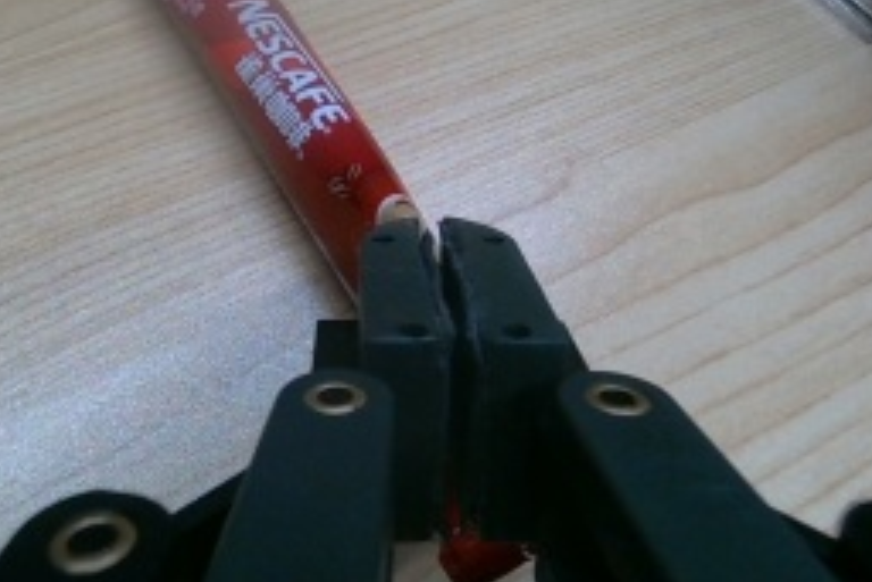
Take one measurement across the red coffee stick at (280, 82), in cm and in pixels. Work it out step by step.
Actual span ≈ 1.7 cm
Opposite edges: (235, 112), (318, 58)
Span in the image = √((318 − 235)² + (112 − 58)²) = 99 px
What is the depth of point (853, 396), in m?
0.13
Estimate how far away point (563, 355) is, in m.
0.08
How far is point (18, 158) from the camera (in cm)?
13.2
